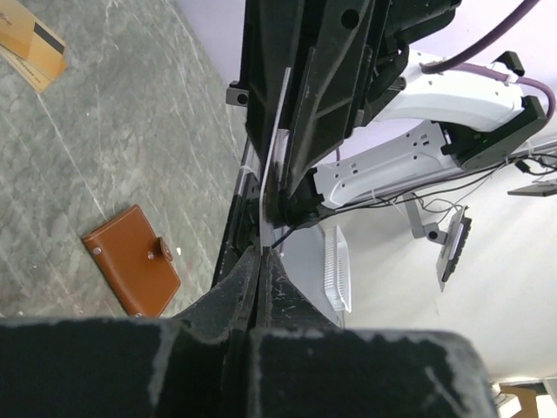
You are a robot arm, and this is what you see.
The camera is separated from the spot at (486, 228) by 1.3 m.
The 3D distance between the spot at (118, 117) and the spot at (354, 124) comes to 0.3 m.
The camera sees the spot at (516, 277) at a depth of 1.5 m.
